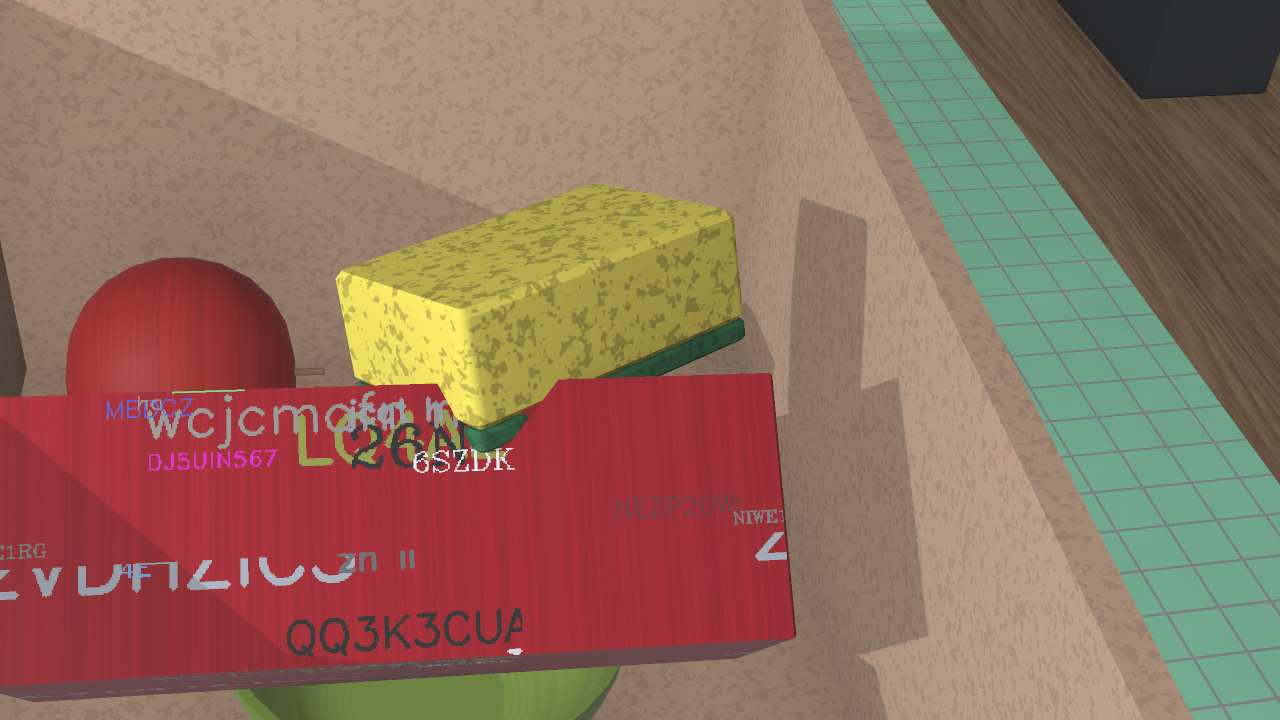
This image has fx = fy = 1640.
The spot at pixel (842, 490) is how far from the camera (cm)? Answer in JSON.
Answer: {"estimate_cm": 53}
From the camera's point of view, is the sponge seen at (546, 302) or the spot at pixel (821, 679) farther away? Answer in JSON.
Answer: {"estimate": "spot at pixel (821, 679)"}
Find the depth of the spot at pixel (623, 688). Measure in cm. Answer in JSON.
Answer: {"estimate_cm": 53}
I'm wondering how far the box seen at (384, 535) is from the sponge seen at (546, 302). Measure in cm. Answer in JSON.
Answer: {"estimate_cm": 7}
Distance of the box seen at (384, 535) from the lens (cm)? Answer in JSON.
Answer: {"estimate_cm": 41}
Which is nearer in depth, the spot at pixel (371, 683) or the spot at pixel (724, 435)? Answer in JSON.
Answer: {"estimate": "spot at pixel (724, 435)"}
